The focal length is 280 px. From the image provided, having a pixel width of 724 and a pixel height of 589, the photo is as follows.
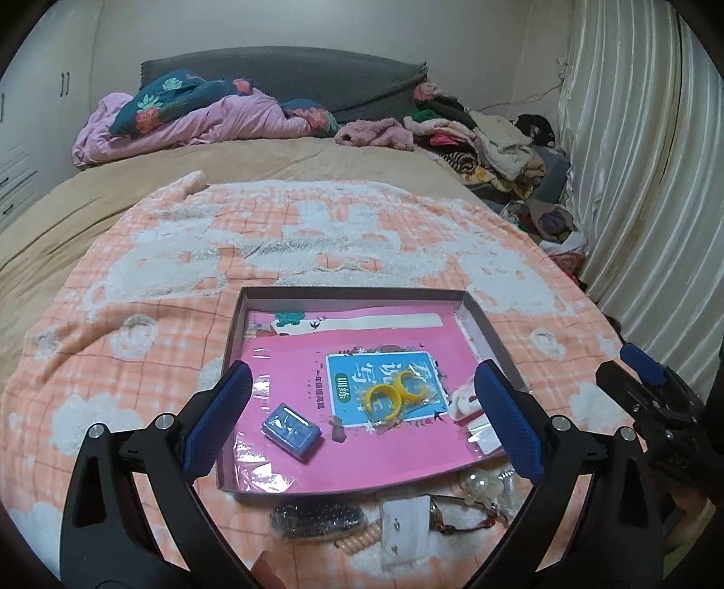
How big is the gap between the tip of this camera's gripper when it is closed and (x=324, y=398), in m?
0.15

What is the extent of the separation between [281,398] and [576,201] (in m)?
2.03

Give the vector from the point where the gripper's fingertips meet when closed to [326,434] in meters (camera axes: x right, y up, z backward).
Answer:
(-0.032, -0.097, -0.096)

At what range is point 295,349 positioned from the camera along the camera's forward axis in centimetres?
29.4

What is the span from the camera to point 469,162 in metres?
1.45

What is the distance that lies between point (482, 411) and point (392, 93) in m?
2.05

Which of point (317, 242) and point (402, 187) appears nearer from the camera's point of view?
point (317, 242)

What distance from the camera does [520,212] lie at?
142.9cm

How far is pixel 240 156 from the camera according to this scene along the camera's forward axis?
0.91 m

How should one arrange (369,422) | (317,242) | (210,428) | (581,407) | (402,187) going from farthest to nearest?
1. (402,187)
2. (317,242)
3. (581,407)
4. (369,422)
5. (210,428)

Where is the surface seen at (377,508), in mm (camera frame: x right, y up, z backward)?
(14, -187, -183)

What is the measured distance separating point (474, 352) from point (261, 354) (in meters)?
0.27

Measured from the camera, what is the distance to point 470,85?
1667 millimetres

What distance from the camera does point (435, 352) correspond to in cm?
32.6

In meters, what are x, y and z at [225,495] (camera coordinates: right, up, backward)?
(-0.113, -0.171, -0.162)

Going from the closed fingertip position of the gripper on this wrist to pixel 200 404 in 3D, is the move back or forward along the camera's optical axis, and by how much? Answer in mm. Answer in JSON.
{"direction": "back", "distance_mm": 56}

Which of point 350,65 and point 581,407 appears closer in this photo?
point 581,407

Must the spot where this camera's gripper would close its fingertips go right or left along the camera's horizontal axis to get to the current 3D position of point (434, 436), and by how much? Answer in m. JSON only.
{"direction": "right", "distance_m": 0.072}

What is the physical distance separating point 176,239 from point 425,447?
49.7 centimetres

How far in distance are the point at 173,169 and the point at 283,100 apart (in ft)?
3.74

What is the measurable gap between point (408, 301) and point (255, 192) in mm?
478

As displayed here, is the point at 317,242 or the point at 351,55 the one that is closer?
the point at 317,242

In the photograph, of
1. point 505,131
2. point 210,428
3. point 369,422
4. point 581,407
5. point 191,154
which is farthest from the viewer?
point 505,131

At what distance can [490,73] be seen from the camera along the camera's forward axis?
1.60 m

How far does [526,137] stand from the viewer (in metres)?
1.51

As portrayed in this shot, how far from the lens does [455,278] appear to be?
0.46 metres

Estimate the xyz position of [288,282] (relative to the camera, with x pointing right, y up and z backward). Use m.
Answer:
(-0.102, 0.008, -0.379)
